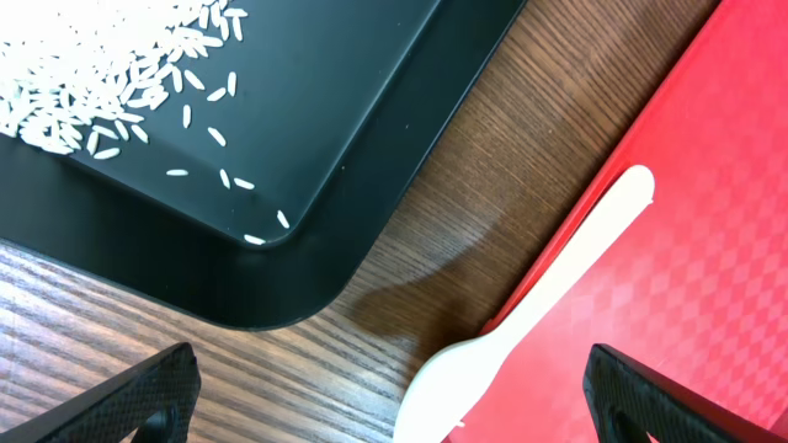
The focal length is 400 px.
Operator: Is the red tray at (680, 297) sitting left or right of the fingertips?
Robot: right
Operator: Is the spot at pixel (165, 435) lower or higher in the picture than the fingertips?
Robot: lower
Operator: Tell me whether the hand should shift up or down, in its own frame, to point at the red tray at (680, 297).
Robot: down
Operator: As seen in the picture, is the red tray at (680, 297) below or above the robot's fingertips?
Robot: above
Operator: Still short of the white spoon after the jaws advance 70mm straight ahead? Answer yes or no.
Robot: no
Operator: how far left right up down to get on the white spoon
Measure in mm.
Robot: right 23 and down 44
